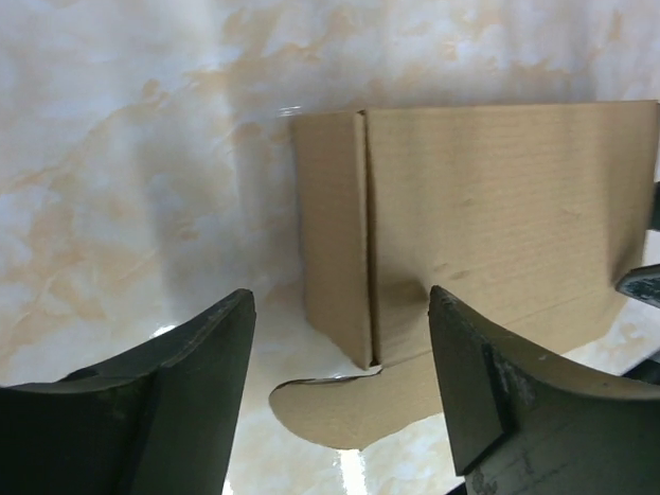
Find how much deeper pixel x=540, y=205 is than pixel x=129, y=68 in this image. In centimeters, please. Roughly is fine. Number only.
3
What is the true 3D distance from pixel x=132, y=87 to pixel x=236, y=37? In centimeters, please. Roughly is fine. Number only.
4
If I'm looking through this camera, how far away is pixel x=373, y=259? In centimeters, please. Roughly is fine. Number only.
14
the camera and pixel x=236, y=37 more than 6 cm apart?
Yes
